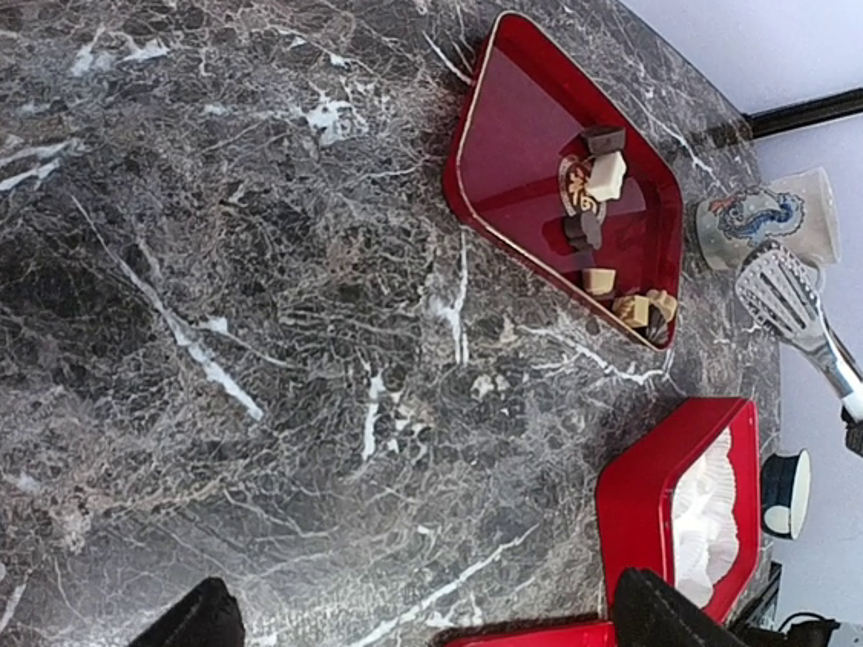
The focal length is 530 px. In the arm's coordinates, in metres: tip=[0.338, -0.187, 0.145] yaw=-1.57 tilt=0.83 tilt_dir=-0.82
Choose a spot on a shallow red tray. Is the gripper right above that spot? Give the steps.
Shallow red tray: pixel (531, 103)
Where the gripper would land: (226, 493)
Error right in the picture ≈ 0.188 m
Error up in the picture ≈ 0.226 m
Picture right, in the arm's axes = (cos(yaw), sin(yaw)) = (cos(-1.57), sin(-1.57)) = (0.001, -1.000)
Picture up, in the arm's axes = (-sin(yaw), cos(yaw)) = (1.000, 0.001)
Move = error right × picture right + error up × picture up = 0.188 × (0.001, -1.000) + 0.226 × (1.000, 0.001) = (0.226, -0.188) m
Target = tip + move = (0.338, -0.187) + (0.226, -0.188) = (0.564, -0.375) m
Distance to move = √(0.226² + (-0.188)²) = 0.294 m
Lined up (within 0.02 m)? 0.294 ≥ 0.02, so no
